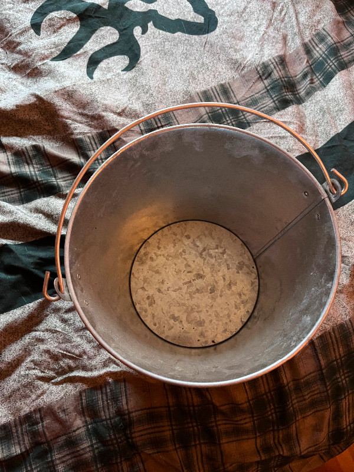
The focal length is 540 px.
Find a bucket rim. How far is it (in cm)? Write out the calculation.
Pixel: (174, 380)
Edge pixels: (66, 243), (337, 285)
Size in pixels = sqrt((337 - 66)^2 + (285 - 243)^2) = 274 px
Physical size ≈ 27.5 cm
Distance from the camera = focal length * physical size / size in pixels = 540 * 27.5 / 274 = 54.2 cm
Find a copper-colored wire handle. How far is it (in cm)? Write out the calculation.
Pixel: (154, 115)
Edge pixels: (62, 212), (288, 127)
Size in pixels = sqrt((288 - 62)^2 + (212 - 127)^2) = 241 px
Physical size ≈ 25.8 cm
Distance from the camera = focal length * physical size / size in pixels = 540 * 25.8 / 241 = 57.8 cm
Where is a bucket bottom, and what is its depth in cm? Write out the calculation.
Pixel: (194, 284)
Edge pixels: (135, 258), (252, 308)
Size in pixels = sqrt((252 - 135)^2 + (308 - 258)^2) = 127 px
Physical size ≈ 16.8 cm
Distance from the camera = focal length * physical size / size in pixels = 540 * 16.8 / 127 = 71.4 cm
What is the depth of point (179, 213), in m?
0.752
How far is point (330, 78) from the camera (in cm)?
78.7
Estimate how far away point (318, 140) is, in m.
0.763
